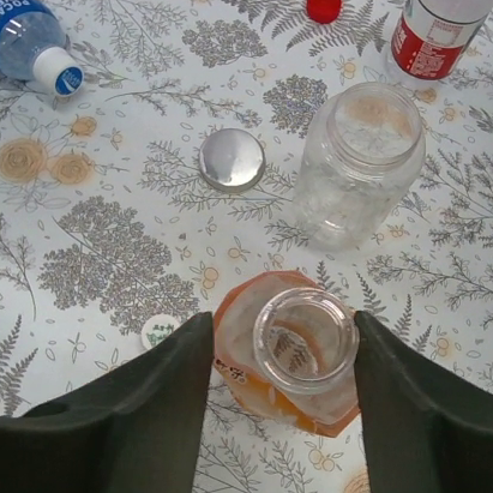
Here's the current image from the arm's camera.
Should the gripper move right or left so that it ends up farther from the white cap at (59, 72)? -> Right.
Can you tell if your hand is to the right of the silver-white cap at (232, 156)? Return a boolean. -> True
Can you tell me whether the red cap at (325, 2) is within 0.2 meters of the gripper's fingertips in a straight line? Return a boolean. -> False
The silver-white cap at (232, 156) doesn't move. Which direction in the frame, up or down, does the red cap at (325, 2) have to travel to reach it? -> Down.
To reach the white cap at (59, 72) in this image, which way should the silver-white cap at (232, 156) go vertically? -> Up.
